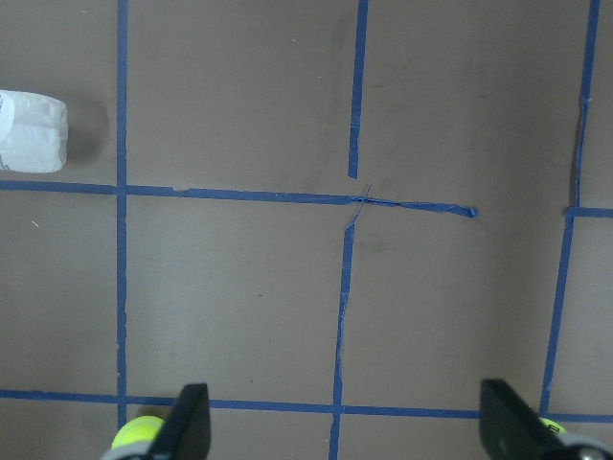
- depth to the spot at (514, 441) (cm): 12.1
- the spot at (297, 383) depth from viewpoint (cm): 50.5
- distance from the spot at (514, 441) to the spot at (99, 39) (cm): 49.4
